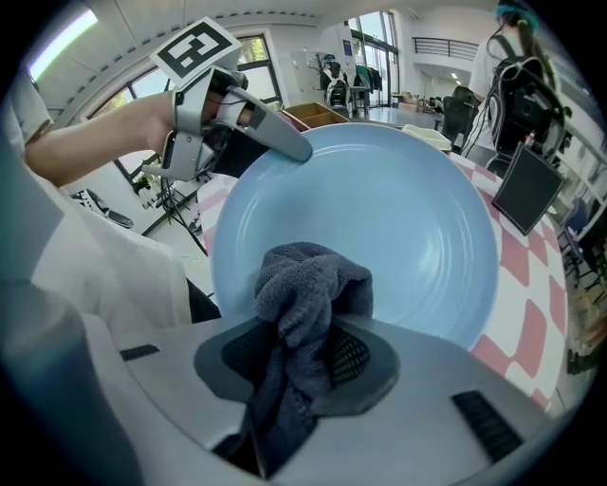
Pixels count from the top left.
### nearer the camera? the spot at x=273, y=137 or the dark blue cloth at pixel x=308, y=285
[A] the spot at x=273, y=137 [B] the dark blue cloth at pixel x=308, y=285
B

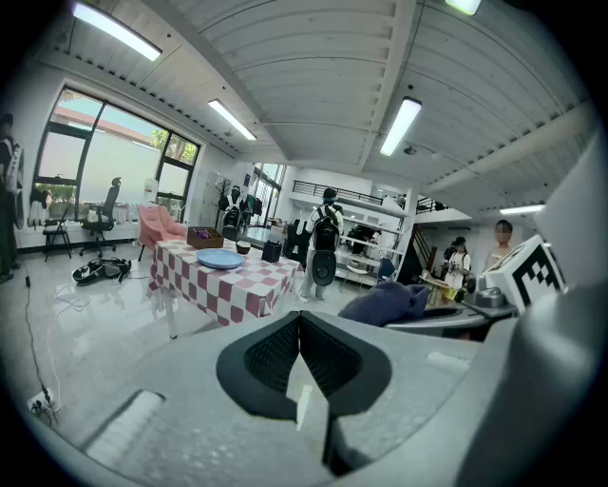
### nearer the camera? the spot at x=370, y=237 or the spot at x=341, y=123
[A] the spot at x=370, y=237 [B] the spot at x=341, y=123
B

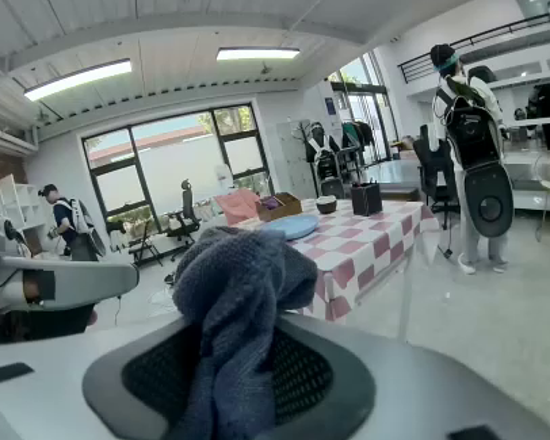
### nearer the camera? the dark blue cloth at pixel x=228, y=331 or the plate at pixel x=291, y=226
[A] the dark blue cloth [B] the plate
A

